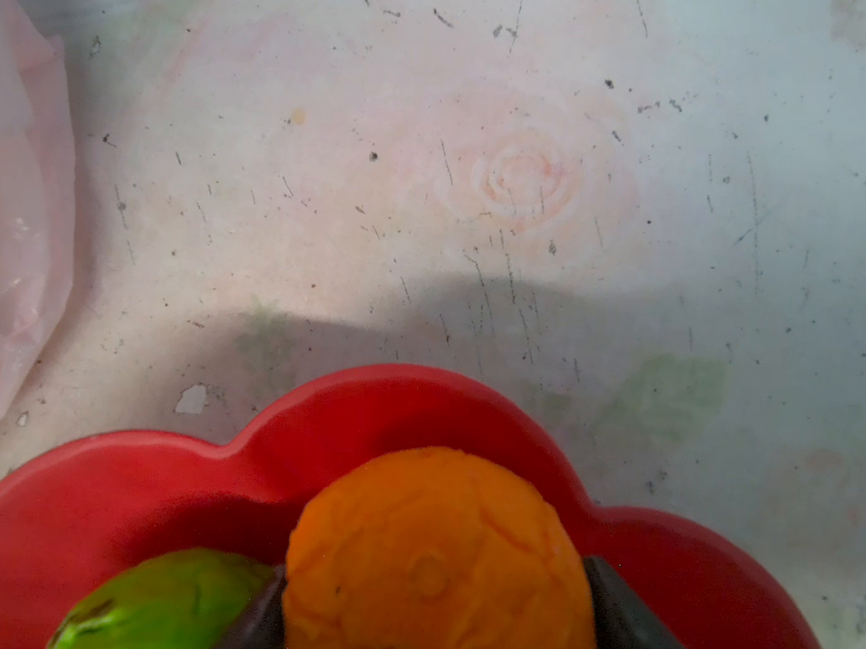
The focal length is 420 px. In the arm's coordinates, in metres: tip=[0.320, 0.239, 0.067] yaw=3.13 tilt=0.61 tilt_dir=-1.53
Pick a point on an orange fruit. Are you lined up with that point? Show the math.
Orange fruit: pixel (434, 568)
Spot straight below the gripper: (430, 582)
Gap right in the picture ≈ 0.001 m
Gap up in the picture ≈ 0.011 m
Picture right, in the arm's axes = (cos(yaw), sin(yaw)) = (cos(3.13), sin(3.13)) = (-1.000, 0.012)
Picture up, in the arm's axes = (-sin(yaw), cos(yaw)) = (-0.012, -1.000)
Move = gap right · picture right + gap up · picture up = 0.001 · (-1.000, 0.012) + 0.011 · (-0.012, -1.000) = (-0.001, -0.011) m
New position = tip + move = (0.320, 0.239) + (-0.001, -0.011) = (0.319, 0.228) m
Distance to move = √((-0.001)² + (-0.011)²) = 0.011 m
Lined up (within 0.02 m)? 0.011 < 0.02, so yes
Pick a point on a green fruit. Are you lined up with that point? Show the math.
Green fruit: pixel (137, 634)
Spot straight below the gripper: (430, 582)
Gap right in the picture ≈ -0.063 m
Gap up in the picture ≈ -0.008 m
Picture right, in the arm's axes = (cos(yaw), sin(yaw)) = (cos(3.13), sin(3.13)) = (-1.000, 0.012)
Picture up, in the arm's axes = (-sin(yaw), cos(yaw)) = (-0.012, -1.000)
Move = gap right · picture right + gap up · picture up = -0.063 · (-1.000, 0.012) + (-0.008) · (-0.012, -1.000) = (0.063, 0.007) m
New position = tip + move = (0.320, 0.239) + (0.063, 0.007) = (0.383, 0.246) m
Distance to move = √(0.063² + 0.007²) = 0.063 m
Lined up (within 0.02 m)? 0.063 ≥ 0.02, so no
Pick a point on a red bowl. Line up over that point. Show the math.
Red bowl: pixel (120, 498)
Spot straight below the gripper: (430, 582)
Gap right in the picture ≈ -0.078 m
Gap up in the picture ≈ 0.015 m
Picture right, in the arm's axes = (cos(yaw), sin(yaw)) = (cos(3.13), sin(3.13)) = (-1.000, 0.012)
Picture up, in the arm's axes = (-sin(yaw), cos(yaw)) = (-0.012, -1.000)
Move = gap right · picture right + gap up · picture up = -0.078 · (-1.000, 0.012) + 0.015 · (-0.012, -1.000) = (0.078, -0.016) m
New position = tip + move = (0.320, 0.239) + (0.078, -0.016) = (0.398, 0.223) m
Distance to move = √(0.078² + (-0.016)²) = 0.080 m
Lined up already (within 0.02 m)? 0.080 ≥ 0.02, so no
